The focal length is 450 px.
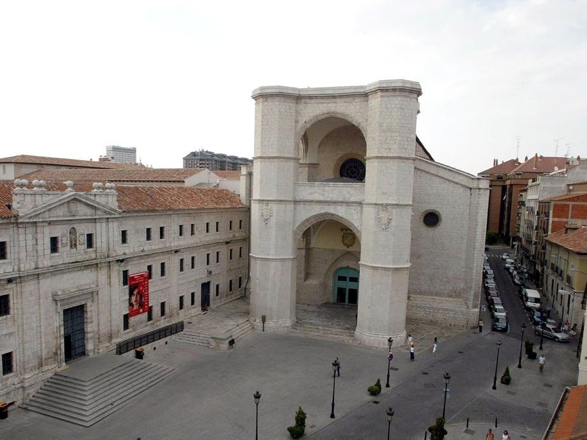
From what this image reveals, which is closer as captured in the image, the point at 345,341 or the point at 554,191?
the point at 345,341

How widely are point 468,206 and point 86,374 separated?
1101 inches

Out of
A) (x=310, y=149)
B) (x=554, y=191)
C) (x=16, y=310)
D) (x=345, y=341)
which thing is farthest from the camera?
(x=554, y=191)

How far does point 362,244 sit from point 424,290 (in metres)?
8.55

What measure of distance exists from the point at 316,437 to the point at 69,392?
1224cm

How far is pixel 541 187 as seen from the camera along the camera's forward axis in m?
54.7

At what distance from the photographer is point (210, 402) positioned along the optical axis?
22.3 m

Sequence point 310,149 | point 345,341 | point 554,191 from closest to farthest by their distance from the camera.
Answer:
point 345,341, point 310,149, point 554,191

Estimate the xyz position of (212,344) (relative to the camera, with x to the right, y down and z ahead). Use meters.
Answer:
(-5.36, 8.25, 29.38)

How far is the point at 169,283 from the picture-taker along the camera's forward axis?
103 feet

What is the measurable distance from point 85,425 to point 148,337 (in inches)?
343

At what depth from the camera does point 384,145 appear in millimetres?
29531

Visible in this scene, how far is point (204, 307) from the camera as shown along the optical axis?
35279mm

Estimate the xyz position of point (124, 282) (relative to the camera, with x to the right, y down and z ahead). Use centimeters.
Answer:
(-1059, 389, 2752)

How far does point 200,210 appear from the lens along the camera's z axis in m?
33.9

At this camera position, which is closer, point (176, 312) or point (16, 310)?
point (16, 310)

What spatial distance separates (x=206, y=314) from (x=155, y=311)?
212 inches

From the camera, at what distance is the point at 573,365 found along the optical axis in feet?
94.2

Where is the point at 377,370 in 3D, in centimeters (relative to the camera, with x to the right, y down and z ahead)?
(496, 897, 2678)

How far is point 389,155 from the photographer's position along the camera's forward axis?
29.4m

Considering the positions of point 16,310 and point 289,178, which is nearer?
point 16,310

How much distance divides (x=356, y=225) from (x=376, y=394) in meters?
11.7

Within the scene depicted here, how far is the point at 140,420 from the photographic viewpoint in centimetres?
2039
